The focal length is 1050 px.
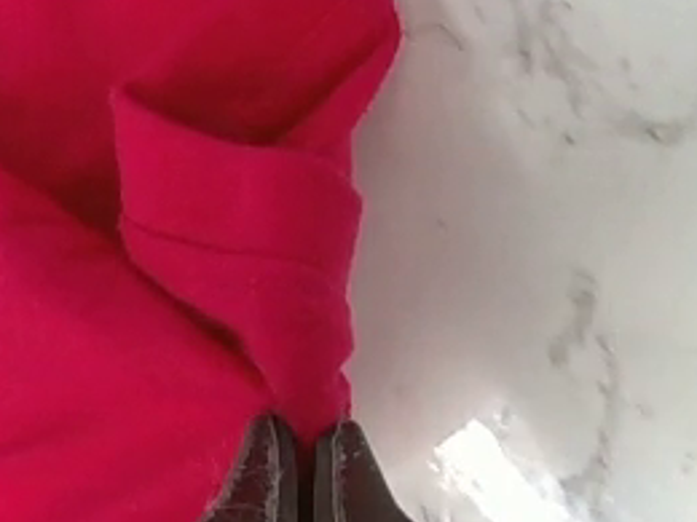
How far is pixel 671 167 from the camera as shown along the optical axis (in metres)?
0.17

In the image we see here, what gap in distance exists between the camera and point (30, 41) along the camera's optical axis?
21.3 cm

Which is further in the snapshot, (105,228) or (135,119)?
(105,228)

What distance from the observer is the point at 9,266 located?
0.20 meters

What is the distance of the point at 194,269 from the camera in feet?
0.57

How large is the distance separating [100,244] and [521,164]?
7.8 cm

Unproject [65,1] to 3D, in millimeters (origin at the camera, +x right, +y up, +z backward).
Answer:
(-56, 52, -209)

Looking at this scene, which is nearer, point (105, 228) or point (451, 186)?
point (451, 186)

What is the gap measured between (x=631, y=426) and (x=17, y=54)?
14.0 centimetres

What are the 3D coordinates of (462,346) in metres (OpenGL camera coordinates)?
(0.020, -0.015, -0.184)

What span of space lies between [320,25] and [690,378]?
8.4 cm

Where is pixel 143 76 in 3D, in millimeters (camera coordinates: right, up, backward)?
(-34, 31, -175)

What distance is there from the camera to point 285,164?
0.17 m

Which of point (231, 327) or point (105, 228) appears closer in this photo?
point (231, 327)

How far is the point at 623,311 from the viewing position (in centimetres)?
17.3

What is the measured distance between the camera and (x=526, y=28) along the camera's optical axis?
0.567 feet

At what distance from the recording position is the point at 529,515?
0.18 m

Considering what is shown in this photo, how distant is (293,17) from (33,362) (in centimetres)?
7.9

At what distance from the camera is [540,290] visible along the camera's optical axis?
17.8cm

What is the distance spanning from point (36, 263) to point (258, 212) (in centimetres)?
5.0

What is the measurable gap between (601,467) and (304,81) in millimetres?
83
